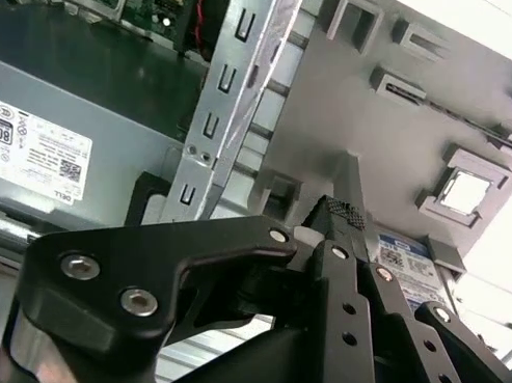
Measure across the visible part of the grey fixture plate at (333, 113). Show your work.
Real span ≈ 21.4 cm
Opposite edges: (292, 86), (509, 195)
Span in the image = sqrt((509 - 292)^2 + (195 - 86)^2) = 243 px
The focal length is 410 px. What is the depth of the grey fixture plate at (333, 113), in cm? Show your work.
Distance = focal length * real span / span in the image = 410 * 21.4 / 243 = 36.1 cm
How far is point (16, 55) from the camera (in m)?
0.20
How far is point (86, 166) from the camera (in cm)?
21.0
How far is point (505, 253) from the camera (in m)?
0.41
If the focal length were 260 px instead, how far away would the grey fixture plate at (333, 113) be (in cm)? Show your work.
Distance = focal length * real span / span in the image = 260 * 21.4 / 243 = 22.9 cm
